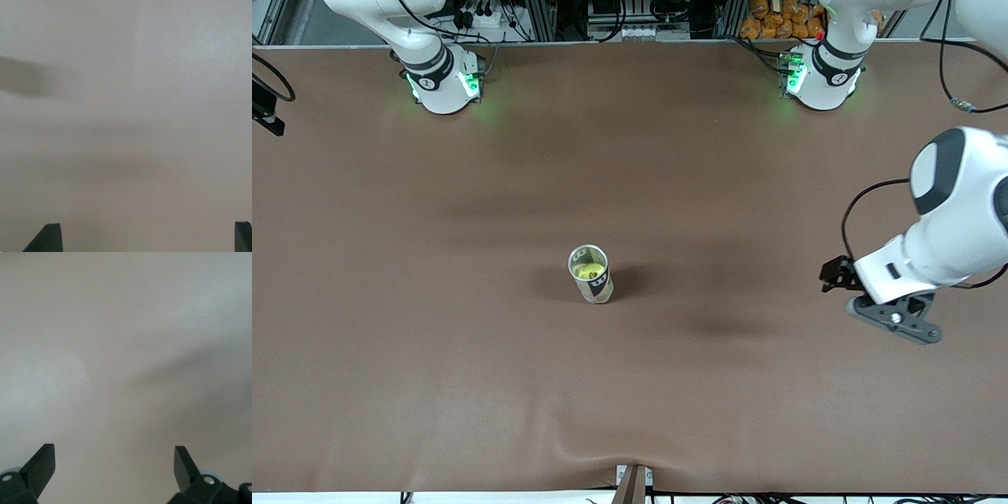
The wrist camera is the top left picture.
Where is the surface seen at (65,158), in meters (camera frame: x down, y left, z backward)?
(0.076, 0.141, -0.719)

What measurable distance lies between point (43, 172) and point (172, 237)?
0.347 m

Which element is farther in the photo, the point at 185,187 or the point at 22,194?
the point at 22,194

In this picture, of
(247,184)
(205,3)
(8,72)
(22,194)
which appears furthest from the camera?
(22,194)

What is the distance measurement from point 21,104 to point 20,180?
183 millimetres

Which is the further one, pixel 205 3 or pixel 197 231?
pixel 197 231

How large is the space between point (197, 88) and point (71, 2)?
0.336 metres

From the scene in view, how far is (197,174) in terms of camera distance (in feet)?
2.220

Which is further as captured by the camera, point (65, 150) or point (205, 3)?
point (65, 150)

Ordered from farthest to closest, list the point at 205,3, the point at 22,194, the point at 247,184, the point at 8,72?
the point at 22,194 → the point at 8,72 → the point at 247,184 → the point at 205,3

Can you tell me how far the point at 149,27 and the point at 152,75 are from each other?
0.104 meters

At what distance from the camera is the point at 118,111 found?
0.681m

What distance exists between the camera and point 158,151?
0.682 meters

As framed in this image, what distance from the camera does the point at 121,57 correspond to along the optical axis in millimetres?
660

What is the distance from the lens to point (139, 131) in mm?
681

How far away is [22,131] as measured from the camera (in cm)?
72.3

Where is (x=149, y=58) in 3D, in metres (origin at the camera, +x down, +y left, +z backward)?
(-0.151, -0.052, -0.651)

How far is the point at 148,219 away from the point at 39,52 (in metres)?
0.462

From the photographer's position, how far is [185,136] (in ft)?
2.187

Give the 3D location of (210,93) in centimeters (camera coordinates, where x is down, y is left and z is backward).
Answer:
(-7.3, -18.9, -64.2)

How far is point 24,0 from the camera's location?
0.672m

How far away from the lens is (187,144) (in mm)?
669

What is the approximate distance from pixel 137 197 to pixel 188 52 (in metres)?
0.356
